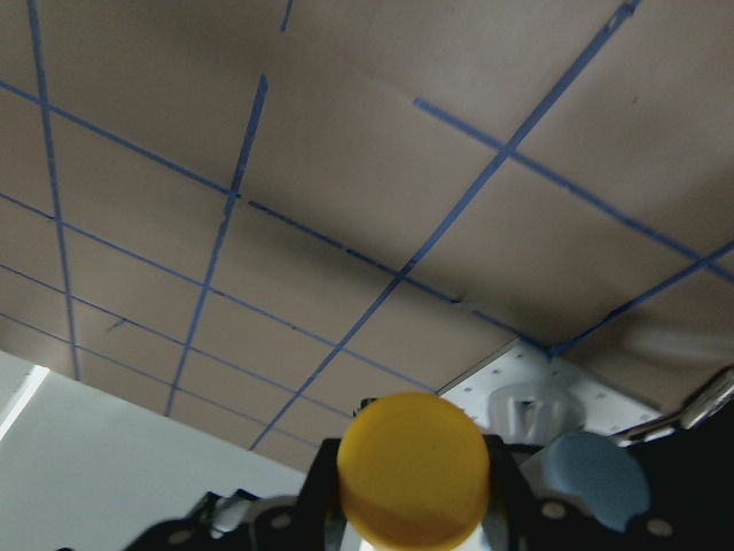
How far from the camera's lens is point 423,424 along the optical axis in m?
0.14

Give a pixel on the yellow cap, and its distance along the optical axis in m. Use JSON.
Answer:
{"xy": [413, 464], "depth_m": 0.137}

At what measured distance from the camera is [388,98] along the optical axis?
19.97 inches

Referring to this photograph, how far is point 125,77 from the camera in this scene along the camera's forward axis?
0.57 metres

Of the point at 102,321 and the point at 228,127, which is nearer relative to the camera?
the point at 228,127

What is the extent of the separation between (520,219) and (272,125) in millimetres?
285

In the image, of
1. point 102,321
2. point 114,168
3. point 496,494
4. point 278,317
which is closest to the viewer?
point 496,494

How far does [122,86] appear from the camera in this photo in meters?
0.58

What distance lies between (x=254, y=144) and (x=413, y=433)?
51.0 cm

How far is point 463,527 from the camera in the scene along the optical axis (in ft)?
0.44

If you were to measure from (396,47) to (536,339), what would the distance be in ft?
1.47

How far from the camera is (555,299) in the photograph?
66.7 centimetres

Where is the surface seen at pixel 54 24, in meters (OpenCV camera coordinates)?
(-0.319, -0.254, 0.536)

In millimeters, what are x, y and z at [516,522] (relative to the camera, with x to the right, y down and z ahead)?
(32, 53, 114)

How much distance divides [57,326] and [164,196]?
2.003ft

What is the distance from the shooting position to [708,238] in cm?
53.9

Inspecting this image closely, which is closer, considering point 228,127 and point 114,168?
point 228,127

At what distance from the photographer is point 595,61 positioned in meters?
0.43
